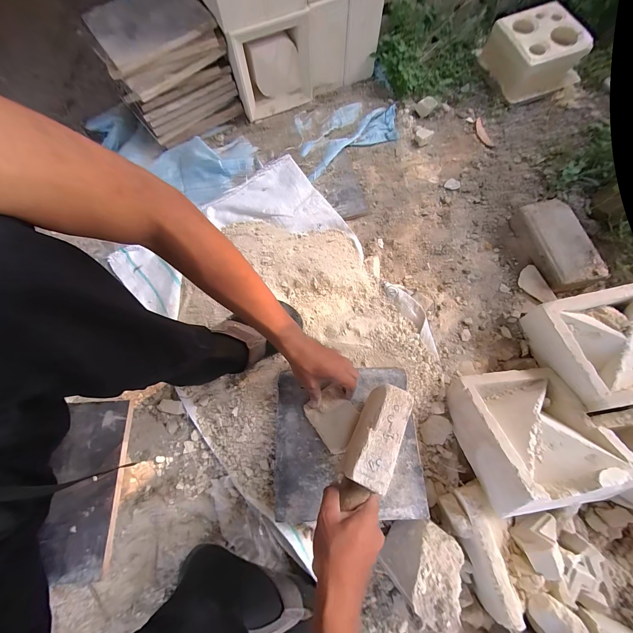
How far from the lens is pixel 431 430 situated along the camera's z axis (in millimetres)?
514

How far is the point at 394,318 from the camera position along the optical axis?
23.05 inches

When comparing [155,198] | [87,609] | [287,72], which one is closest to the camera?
[155,198]

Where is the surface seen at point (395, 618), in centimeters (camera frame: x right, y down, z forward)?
(13.1, 49.7, 45.1)

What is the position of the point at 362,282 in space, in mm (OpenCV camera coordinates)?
(103, -77, 616)

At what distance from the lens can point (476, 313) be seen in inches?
24.35

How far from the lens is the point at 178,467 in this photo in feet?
1.795

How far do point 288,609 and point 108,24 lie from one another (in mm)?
1208

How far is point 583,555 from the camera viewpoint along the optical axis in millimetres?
433

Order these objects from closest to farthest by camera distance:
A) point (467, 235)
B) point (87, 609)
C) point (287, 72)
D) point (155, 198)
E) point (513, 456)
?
point (155, 198) → point (513, 456) → point (87, 609) → point (467, 235) → point (287, 72)

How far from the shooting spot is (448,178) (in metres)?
0.759

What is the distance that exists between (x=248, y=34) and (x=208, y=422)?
0.869 metres

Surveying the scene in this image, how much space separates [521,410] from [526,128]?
0.855 metres

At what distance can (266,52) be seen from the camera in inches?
26.72

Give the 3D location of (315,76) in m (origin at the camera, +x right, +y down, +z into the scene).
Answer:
(-0.004, -0.700, 0.798)

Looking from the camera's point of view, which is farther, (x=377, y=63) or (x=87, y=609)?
(x=377, y=63)

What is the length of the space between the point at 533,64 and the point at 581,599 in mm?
1253

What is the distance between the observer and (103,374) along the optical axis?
0.823ft

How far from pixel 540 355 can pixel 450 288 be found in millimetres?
215

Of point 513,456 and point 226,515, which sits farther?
point 226,515

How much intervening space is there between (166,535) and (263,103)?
1.084 metres

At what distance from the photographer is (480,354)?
0.581 m

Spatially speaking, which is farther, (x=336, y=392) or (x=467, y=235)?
(x=467, y=235)
